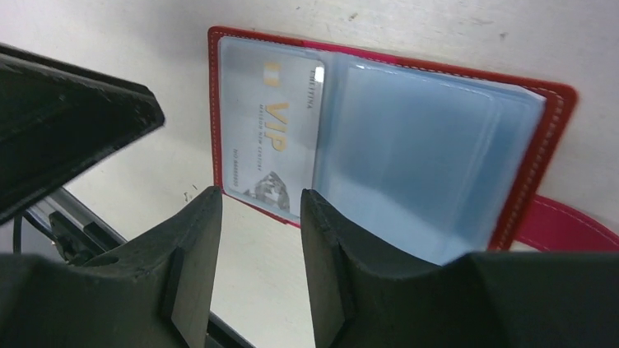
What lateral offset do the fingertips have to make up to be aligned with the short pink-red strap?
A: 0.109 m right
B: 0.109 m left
A
